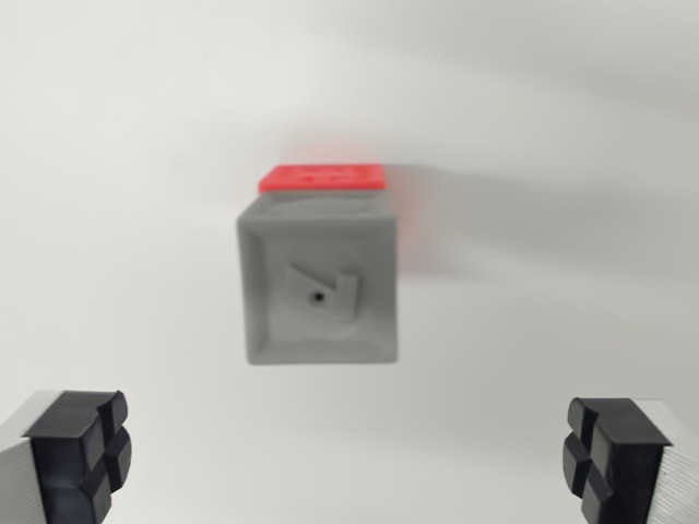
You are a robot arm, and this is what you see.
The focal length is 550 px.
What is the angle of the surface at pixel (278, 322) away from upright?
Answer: about 89 deg
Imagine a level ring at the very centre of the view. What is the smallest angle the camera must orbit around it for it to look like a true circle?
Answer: about 15 deg
